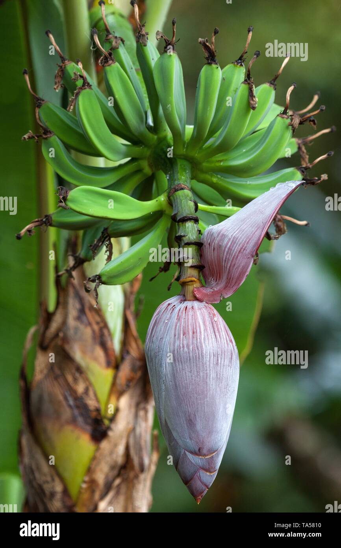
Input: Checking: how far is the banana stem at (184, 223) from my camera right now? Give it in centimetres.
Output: about 78.5 centimetres
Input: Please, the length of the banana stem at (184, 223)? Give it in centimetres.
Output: about 15.2 centimetres
